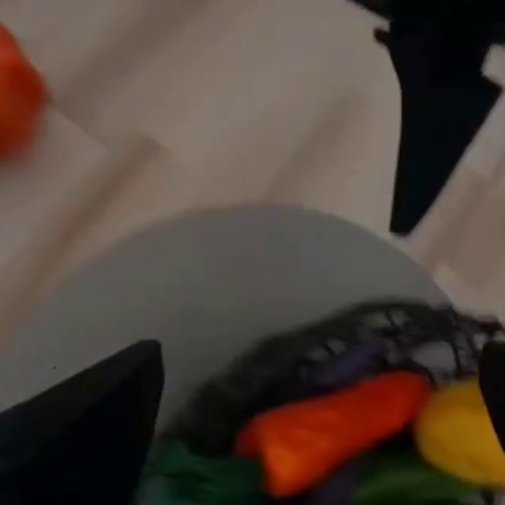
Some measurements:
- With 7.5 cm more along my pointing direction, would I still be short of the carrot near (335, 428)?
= Yes
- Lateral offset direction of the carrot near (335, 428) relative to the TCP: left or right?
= right
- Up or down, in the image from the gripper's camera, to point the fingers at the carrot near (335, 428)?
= down
